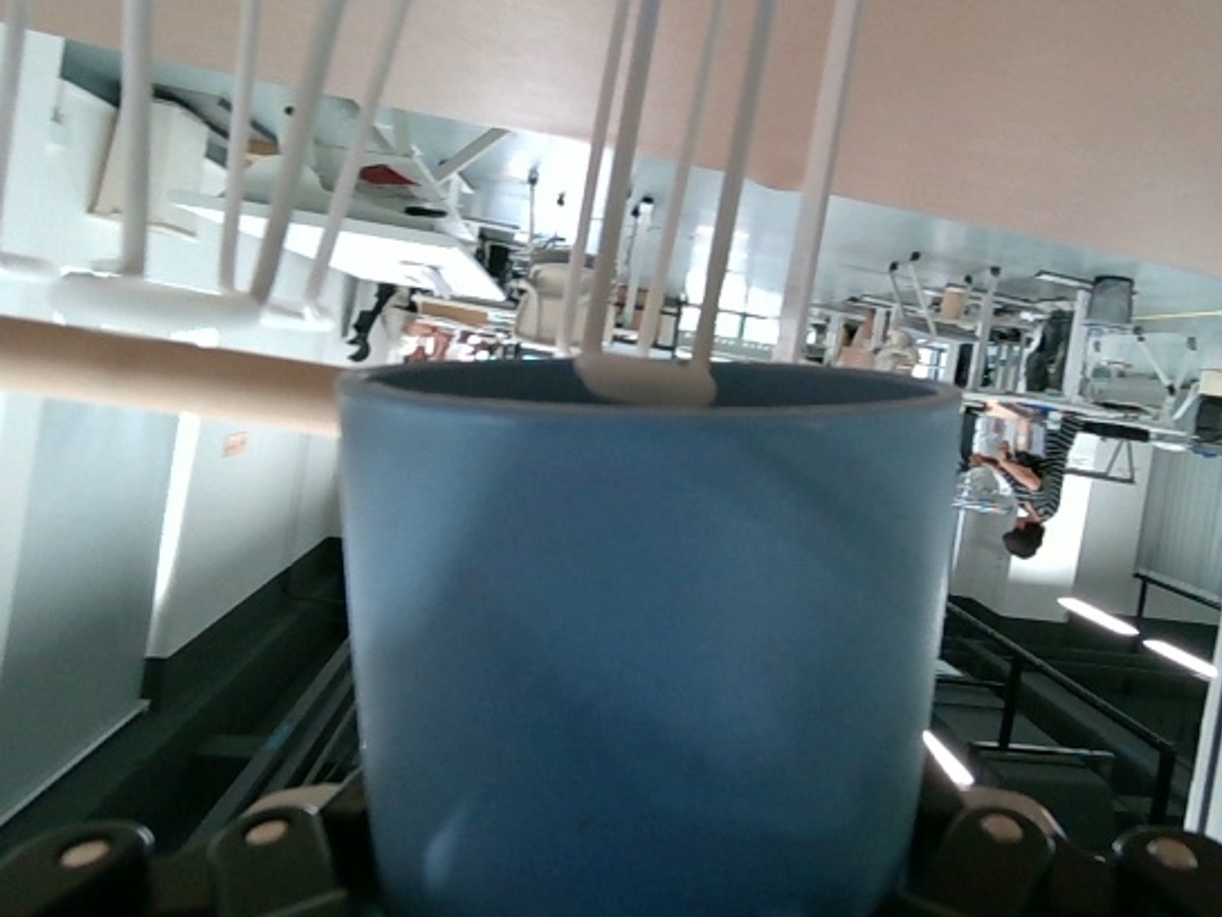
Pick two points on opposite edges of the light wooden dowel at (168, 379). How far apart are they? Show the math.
True span ≈ 1.2 cm
Opposite edges: (164, 411), (173, 342)
Span in pixels = √((173 − 164)² + (411 − 342)²) = 70 px
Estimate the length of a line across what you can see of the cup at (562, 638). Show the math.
True span ≈ 7.0 cm
Opposite edges: (353, 638), (937, 638)
Span in pixels = 937 − 353 = 584 px
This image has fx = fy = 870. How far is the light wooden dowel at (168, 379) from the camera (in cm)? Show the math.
Depth = focal length × true span / span in pixels = 870 × 1.2 / 70 = 14.9 cm
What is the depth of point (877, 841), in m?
0.104
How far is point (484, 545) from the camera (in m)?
0.088
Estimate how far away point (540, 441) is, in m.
0.084
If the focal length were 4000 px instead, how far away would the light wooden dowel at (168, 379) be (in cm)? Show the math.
Depth = focal length × true span / span in pixels = 4000 × 1.2 / 70 = 68.6 cm
